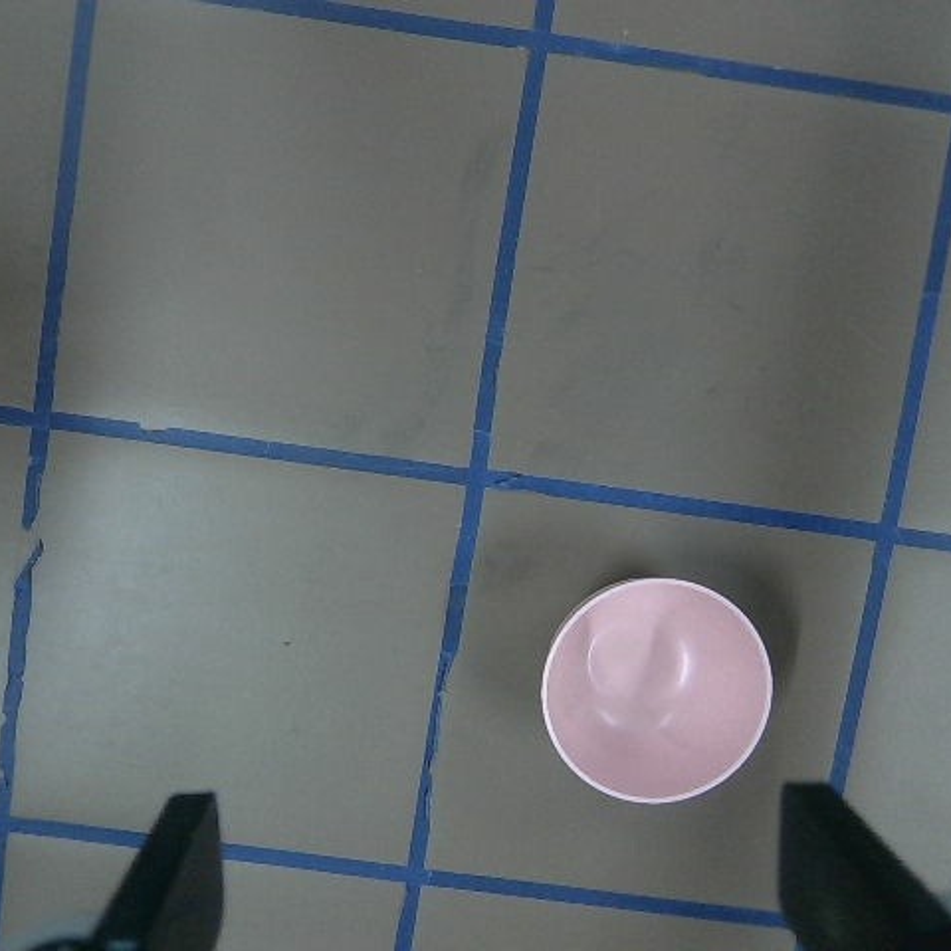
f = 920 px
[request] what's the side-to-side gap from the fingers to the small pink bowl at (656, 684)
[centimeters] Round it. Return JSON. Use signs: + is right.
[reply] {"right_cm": 12}
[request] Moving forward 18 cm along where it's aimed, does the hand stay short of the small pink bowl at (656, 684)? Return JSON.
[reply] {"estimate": true}
